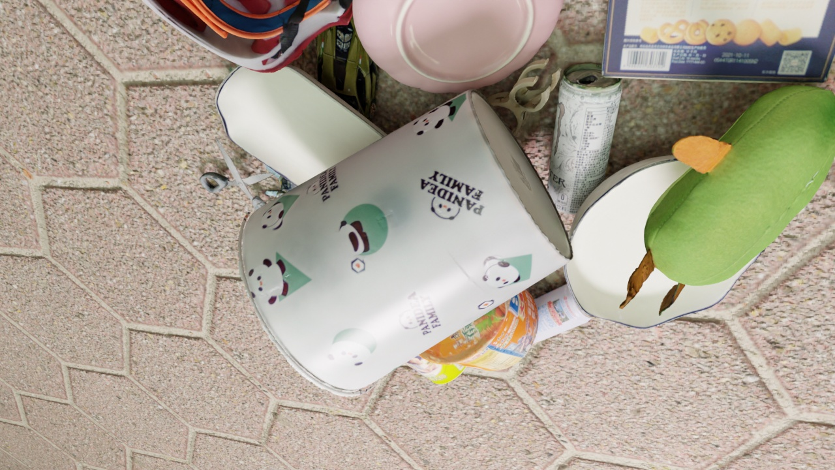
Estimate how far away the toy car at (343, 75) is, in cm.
65.3
